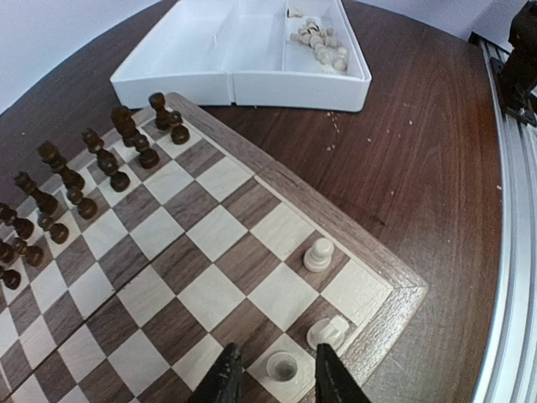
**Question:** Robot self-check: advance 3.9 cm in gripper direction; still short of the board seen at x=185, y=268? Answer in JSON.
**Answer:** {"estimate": true}

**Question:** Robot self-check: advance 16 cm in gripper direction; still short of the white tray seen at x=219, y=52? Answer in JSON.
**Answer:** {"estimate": true}

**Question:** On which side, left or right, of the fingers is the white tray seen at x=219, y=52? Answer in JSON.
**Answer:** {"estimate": "left"}

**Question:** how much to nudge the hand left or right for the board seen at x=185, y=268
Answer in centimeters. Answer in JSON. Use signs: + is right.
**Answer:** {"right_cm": -5.8}

